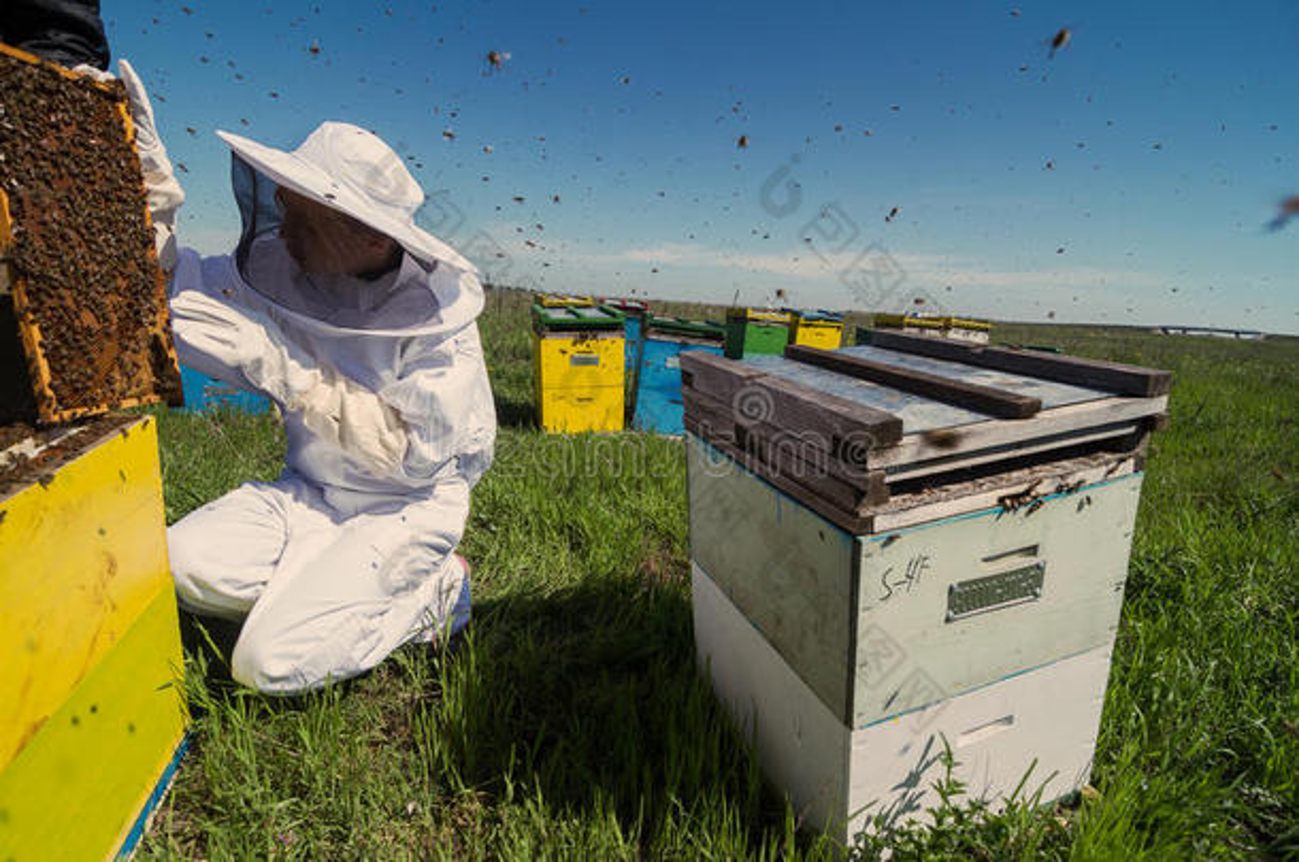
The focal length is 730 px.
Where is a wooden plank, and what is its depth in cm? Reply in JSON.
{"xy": [1033, 365], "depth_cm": 115.5}
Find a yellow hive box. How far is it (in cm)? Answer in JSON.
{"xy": [580, 379], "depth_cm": 342.8}
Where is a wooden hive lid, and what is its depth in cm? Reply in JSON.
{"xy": [912, 416], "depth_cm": 95.7}
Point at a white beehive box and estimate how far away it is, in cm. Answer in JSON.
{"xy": [914, 565], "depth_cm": 92.8}
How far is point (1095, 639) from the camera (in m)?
1.089
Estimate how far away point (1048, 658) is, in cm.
105.9
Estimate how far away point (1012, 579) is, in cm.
99.0
